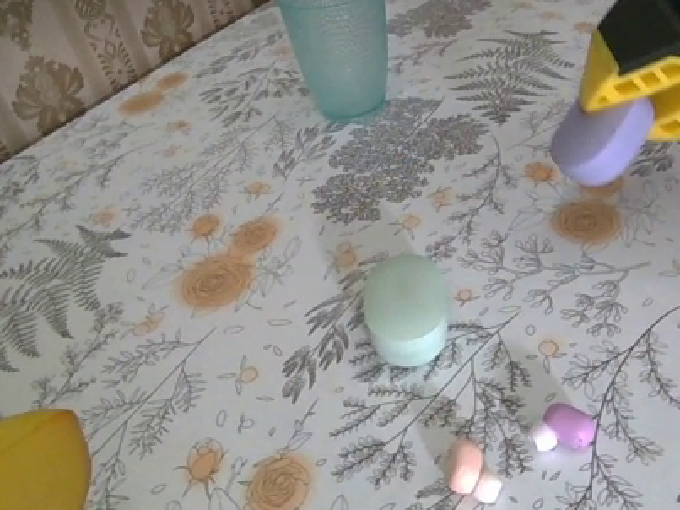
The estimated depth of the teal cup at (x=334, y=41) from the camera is 0.450 meters.
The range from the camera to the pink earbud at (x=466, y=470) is 0.265 meters.
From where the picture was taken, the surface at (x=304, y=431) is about 0.310 meters away.
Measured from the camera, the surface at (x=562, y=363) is 0.307 meters away.
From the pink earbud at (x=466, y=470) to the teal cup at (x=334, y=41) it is 0.304 meters.
